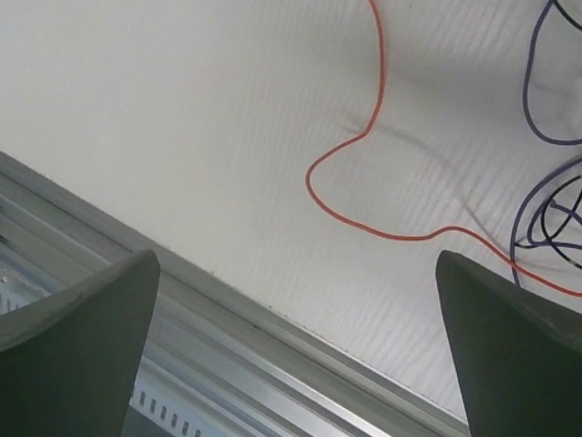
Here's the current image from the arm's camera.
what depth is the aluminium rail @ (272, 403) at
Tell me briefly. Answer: Approximately 13 inches.
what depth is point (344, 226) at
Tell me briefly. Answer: Approximately 11 inches.
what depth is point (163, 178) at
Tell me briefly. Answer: Approximately 12 inches.
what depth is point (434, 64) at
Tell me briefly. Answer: Approximately 9 inches.
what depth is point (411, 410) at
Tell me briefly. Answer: Approximately 12 inches.
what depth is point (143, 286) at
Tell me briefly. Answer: Approximately 5 inches.
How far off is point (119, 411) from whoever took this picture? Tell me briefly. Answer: I'd estimate 5 inches.
